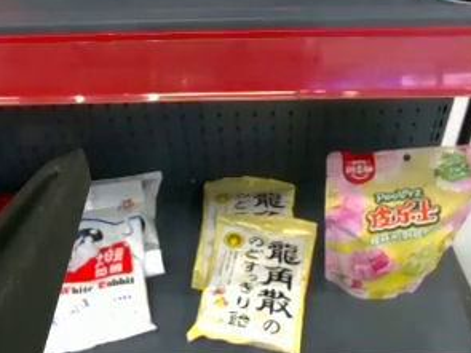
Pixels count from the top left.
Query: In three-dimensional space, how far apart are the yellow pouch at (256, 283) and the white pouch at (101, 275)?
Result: 191 mm
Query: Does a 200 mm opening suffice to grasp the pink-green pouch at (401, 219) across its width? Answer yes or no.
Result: yes
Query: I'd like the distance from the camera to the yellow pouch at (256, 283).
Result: 651 mm
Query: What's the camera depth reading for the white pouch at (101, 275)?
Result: 649 mm
